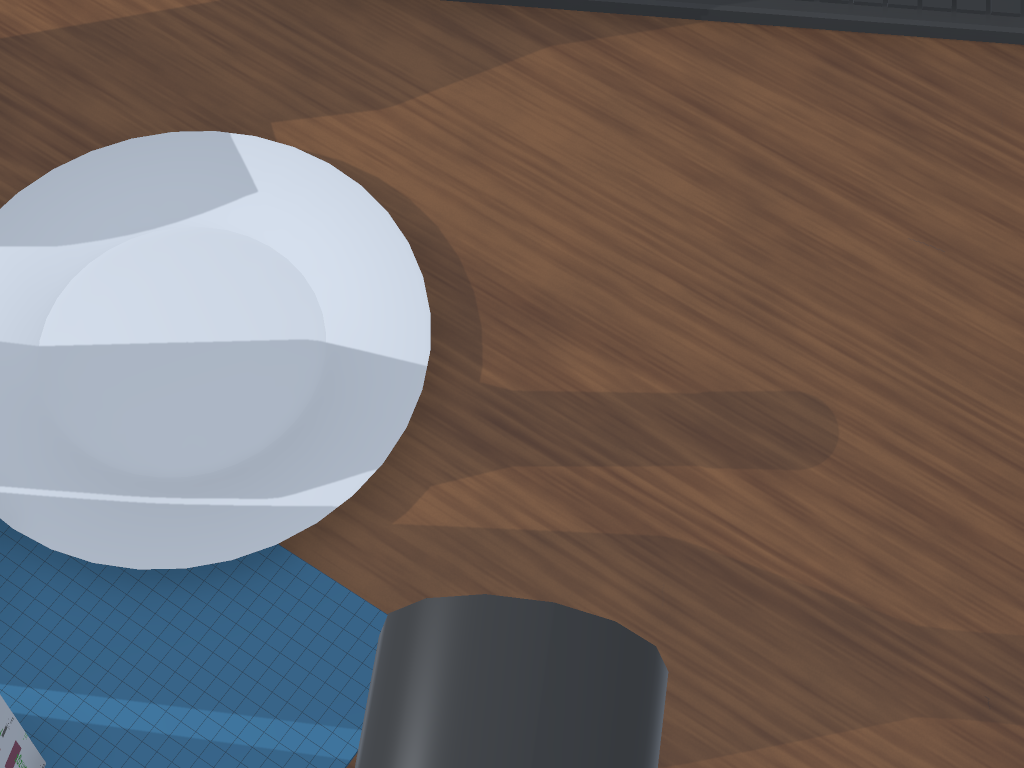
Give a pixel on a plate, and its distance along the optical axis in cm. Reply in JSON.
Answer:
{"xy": [199, 348], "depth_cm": 106.1}

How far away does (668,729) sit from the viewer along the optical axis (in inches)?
38.01

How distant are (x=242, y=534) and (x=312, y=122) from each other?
0.845 feet

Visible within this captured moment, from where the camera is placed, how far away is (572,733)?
1.851 feet

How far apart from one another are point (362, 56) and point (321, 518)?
0.965ft

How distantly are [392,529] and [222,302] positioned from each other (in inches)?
6.19

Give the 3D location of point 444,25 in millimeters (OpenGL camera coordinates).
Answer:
(-38, 203, -1167)

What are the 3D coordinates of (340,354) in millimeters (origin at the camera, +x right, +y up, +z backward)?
(-88, 15, -1055)

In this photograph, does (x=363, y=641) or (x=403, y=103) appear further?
(x=403, y=103)

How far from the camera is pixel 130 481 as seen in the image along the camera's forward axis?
1.023m

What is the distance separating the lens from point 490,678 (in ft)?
1.862

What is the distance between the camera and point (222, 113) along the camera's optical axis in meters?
1.140

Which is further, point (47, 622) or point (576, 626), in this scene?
point (47, 622)

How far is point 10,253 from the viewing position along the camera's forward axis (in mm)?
1081

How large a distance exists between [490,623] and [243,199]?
1.854 ft

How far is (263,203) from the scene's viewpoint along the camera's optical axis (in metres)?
1.096

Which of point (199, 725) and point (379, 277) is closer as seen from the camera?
point (199, 725)

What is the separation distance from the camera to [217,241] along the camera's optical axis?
1092mm
